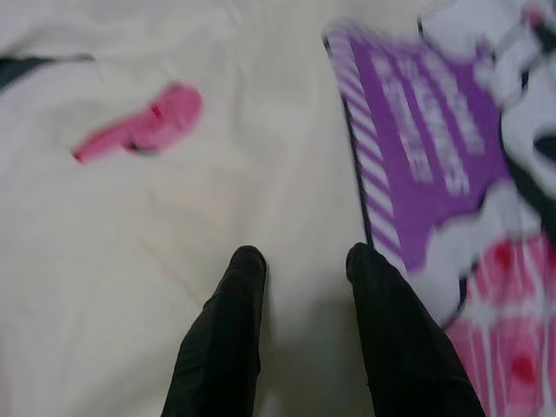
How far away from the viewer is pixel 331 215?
12.1 centimetres

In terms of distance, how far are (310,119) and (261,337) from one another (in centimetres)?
9.1

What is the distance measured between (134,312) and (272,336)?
1.84 inches

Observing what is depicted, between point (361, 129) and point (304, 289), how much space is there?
7.2 cm

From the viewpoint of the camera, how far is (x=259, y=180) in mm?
138

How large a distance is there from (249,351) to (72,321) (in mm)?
75

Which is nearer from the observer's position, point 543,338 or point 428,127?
point 543,338

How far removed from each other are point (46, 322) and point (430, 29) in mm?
206

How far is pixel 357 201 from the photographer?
12.4 cm

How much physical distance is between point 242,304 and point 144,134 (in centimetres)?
12.0

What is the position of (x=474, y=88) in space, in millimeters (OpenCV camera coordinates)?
(85, -53, 155)

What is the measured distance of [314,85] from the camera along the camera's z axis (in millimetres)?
163

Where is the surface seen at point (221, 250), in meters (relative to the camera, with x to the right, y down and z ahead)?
(-0.021, 0.015, 0.124)

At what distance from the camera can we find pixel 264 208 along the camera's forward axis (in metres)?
0.132

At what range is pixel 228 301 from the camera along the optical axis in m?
0.078

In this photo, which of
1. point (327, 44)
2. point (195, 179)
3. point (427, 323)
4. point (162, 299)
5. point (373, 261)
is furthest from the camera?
point (327, 44)

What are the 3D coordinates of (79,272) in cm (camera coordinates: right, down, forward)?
(-7.1, 2.3, 12.5)

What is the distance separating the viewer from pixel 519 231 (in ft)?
0.396

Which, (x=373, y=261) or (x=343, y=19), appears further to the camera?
(x=343, y=19)

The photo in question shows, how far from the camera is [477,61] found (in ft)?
0.538

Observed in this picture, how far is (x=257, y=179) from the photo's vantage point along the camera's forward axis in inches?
5.46

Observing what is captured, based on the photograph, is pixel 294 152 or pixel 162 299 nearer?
pixel 162 299

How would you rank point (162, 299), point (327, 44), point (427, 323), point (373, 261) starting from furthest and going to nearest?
point (327, 44) > point (162, 299) > point (373, 261) > point (427, 323)
